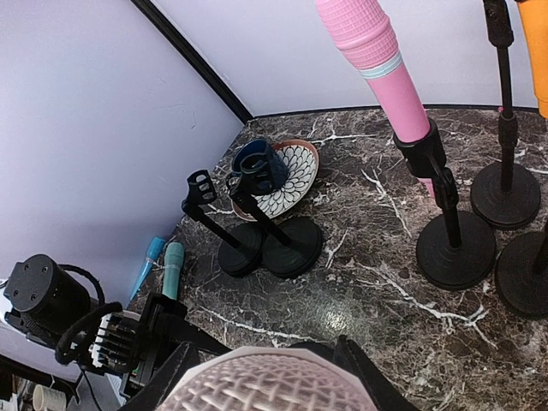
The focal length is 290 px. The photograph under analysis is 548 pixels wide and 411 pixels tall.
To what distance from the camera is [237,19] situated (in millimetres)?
579

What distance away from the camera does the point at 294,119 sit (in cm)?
73.7

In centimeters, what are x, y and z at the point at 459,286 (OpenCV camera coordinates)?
(23.3, 9.7, 29.2)

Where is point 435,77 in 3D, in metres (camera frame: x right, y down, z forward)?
(0.317, -0.240, 0.451)

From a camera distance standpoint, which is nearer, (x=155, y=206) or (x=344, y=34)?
(x=344, y=34)

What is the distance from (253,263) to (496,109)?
0.532 m

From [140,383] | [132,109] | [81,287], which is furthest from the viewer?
[132,109]

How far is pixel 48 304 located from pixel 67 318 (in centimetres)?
2.5

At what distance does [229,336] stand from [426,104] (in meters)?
0.585

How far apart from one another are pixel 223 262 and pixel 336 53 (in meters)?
0.478

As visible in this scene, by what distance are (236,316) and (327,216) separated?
0.233 metres

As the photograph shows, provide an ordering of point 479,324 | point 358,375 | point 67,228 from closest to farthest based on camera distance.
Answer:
point 358,375
point 479,324
point 67,228

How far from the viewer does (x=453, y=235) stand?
0.951ft

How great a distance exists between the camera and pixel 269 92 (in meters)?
0.775

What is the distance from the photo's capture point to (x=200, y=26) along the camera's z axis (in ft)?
2.150

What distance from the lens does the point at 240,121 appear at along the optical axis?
93.4 centimetres

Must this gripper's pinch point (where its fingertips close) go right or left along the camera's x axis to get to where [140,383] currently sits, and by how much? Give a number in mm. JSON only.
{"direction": "left", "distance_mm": 101}

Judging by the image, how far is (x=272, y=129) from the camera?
767 millimetres

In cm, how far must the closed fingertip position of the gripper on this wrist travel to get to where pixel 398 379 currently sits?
28.6

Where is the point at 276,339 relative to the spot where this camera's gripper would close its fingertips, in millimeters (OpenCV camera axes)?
(14, 149, 317)

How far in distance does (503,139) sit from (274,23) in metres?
0.499

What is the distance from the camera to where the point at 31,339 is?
0.231m

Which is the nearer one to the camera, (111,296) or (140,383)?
(140,383)

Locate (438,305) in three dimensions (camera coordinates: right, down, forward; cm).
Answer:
(21.4, 12.3, 30.6)

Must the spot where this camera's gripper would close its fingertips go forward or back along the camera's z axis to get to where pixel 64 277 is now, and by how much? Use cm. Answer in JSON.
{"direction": "forward", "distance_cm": 11.2}

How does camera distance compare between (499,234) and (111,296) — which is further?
(111,296)

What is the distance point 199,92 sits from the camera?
818mm
